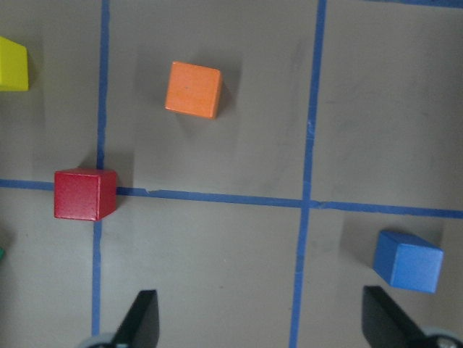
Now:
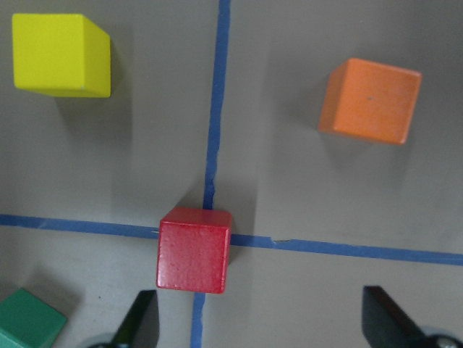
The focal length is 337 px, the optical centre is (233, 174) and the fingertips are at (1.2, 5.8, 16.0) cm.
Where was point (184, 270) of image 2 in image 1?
[72, 206]
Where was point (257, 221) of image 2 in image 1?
[135, 177]
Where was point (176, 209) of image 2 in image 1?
[75, 169]
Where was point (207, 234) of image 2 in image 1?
[86, 181]
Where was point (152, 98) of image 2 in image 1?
[57, 91]
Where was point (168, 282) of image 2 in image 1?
[62, 214]
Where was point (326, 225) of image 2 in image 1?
[184, 179]
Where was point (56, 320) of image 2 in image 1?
out of view
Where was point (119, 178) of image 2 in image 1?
[36, 149]
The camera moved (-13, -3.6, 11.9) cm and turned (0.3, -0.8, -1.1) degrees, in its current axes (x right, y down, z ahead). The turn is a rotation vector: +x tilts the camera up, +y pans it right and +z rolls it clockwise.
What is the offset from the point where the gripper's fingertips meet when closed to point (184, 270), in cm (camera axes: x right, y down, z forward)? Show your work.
Match in image 1: (72, 206)
Lens distortion: small
With the camera's turn undone = (72, 206) rotated by (-0.3, 0.8, 1.1) degrees = (77, 205)
Parallax in x = 77 - 184 = -107 px
Pixels from centre = 77 - 233 = -156 px
Depth = (focal length × move right - pixels from centre × move ahead) / parallax = (337 × (-13) - (-156) × 11.9) / (-107) = (-4381 - (-1856.4)) / (-107) = -2524.6 / (-107) = 23.6 cm
Right of the camera = (x - centre x) × depth / focal length = (184 - 233) × 23.6 / 337 = -3.4 cm
Down from the camera = (y - centre y) × depth / focal length = (270 - 174) × 23.6 / 337 = 6.7 cm
Offset = (right, down, depth) - fingertips = (-3.4, 6.7, 23.6) - (1.2, 5.8, 16.0) = (-4.6, 0.9, 7.6) cm
If I closed now, would that point be between the fingertips? no
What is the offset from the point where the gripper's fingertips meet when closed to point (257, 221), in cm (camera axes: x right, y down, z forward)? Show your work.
Match in image 1: (135, 177)
Lens distortion: small
With the camera's turn undone = (135, 177) rotated by (-0.3, 0.8, 1.1) degrees = (140, 177)
Parallax in x = 140 - 257 = -117 px
Pixels from centre = 140 - 233 = -93 px
Depth = (focal length × move right - pixels from centre × move ahead) / parallax = (337 × (-13) - (-93) × 11.9) / (-117) = (-4381 - (-1106.7)) / (-117) = -3274.3 / (-117) = 28.0 cm
Right of the camera = (x - centre x) × depth / focal length = (257 - 233) × 28.0 / 337 = 2.0 cm
Down from the camera = (y - centre y) × depth / focal length = (221 - 174) × 28.0 / 337 = 3.9 cm
Offset = (right, down, depth) - fingertips = (2.0, 3.9, 28.0) - (1.2, 5.8, 16.0) = (0.8, -1.9, 12.0) cm
If I closed now, would that point be between the fingertips? no
